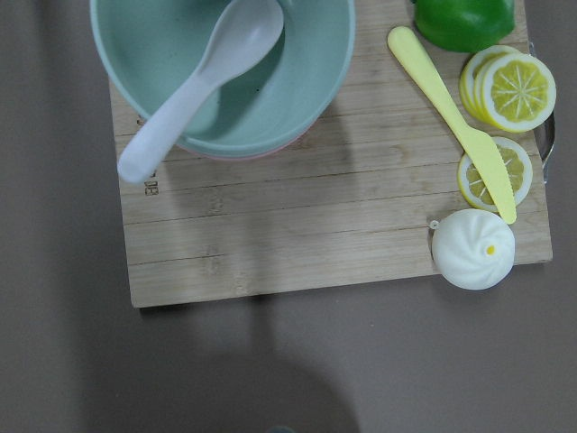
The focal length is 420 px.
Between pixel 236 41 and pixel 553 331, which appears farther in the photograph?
pixel 553 331

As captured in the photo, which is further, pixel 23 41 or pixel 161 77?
pixel 23 41

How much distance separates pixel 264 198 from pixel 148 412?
0.624 ft

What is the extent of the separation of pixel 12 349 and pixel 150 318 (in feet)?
0.357

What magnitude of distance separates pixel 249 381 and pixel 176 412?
62 millimetres

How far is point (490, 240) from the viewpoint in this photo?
29.4 cm

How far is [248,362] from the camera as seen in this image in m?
0.328

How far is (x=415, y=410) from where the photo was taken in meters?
0.331

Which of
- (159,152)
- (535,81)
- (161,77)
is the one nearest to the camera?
(159,152)

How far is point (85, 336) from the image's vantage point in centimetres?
32.4

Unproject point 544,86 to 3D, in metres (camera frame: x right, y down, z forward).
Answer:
(0.195, -0.098, 0.317)

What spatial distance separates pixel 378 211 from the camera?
328mm

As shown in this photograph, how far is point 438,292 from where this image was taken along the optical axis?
334 mm

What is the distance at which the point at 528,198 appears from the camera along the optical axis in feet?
1.086

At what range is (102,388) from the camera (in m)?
0.323

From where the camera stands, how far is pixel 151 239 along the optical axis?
319 millimetres

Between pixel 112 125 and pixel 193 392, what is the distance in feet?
0.717

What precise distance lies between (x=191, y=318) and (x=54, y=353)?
0.109 metres

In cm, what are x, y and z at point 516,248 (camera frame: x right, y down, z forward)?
(17.9, 2.6, 33.0)

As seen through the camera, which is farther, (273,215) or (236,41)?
(273,215)

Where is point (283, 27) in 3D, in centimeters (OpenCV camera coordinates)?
(-0.4, -12.2, 27.0)

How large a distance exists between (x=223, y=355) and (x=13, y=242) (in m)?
0.185

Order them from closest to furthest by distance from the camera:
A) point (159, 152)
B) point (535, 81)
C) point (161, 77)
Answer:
point (159, 152) → point (161, 77) → point (535, 81)
